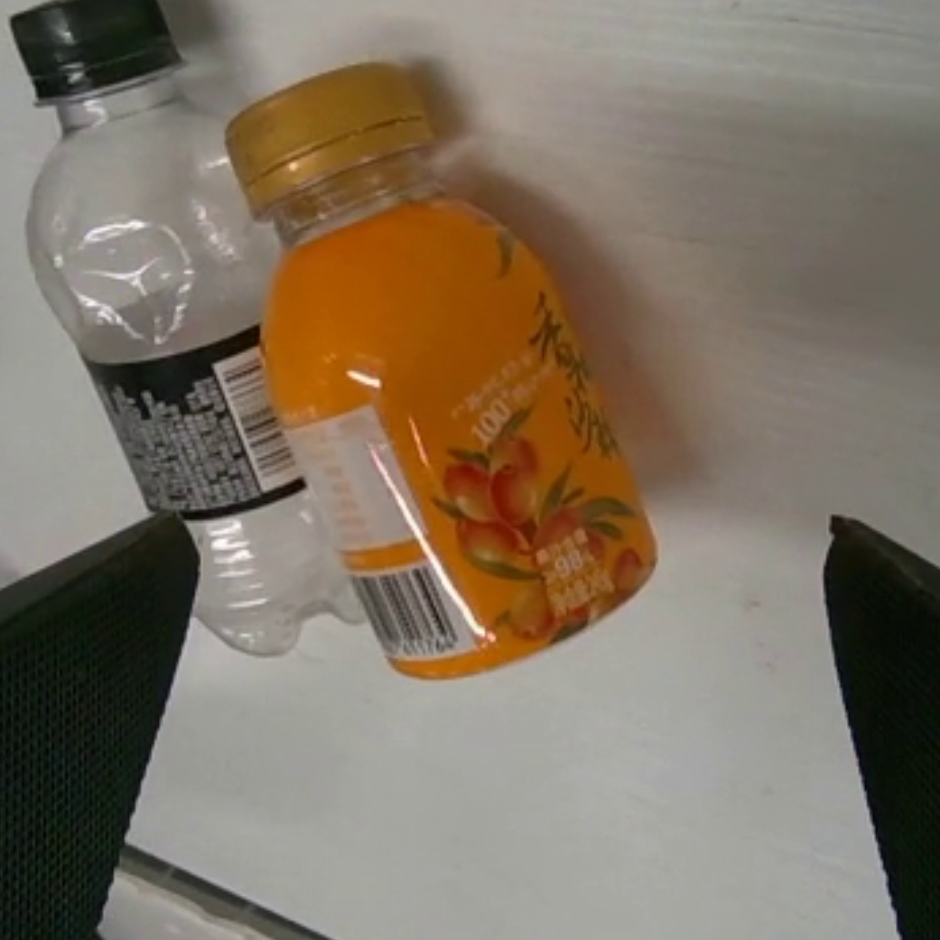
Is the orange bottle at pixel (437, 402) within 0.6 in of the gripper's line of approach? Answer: No.
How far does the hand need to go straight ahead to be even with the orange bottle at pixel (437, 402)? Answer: 4.4 cm.
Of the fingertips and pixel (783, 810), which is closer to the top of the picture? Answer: The fingertips.
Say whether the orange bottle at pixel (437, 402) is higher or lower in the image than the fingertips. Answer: Higher.
